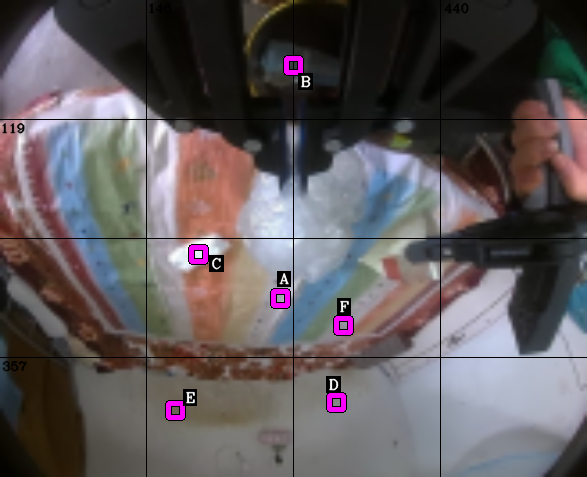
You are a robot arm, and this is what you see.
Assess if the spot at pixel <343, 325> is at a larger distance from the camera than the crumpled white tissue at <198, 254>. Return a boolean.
true
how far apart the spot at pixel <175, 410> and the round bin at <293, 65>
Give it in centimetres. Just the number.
149.3
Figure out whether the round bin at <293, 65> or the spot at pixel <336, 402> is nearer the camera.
round bin at <293, 65>
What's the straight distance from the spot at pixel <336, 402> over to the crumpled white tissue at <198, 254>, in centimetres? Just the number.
130.2
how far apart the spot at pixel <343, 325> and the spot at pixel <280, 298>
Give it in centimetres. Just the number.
39.9
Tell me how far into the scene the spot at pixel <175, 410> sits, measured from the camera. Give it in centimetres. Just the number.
81.7
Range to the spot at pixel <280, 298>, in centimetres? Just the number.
61.6
